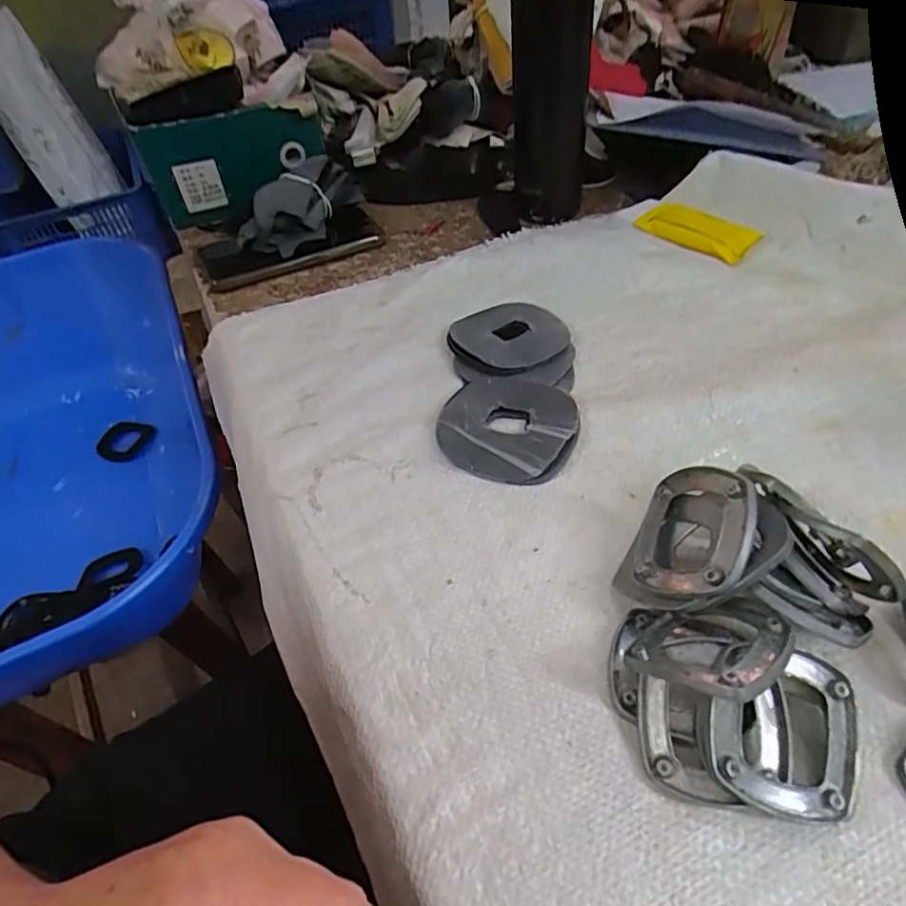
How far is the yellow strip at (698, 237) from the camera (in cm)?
51.3
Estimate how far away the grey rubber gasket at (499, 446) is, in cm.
37.3
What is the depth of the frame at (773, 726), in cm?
23.1
